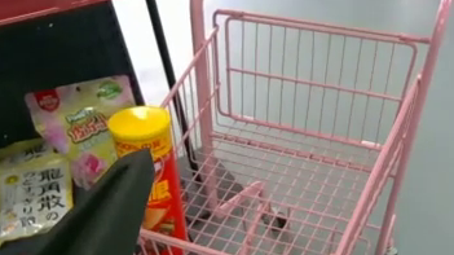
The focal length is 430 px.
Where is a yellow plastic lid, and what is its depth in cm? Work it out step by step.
Pixel: (137, 123)
Opposite edges: (108, 123), (170, 123)
Span in pixels = 170 - 108 = 62 px
True span ~ 6.7 cm
Distance from the camera = focal length * true span / span in pixels = 430 * 6.7 / 62 = 46.5 cm
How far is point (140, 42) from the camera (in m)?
2.18
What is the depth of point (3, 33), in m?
0.77
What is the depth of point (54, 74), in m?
0.86
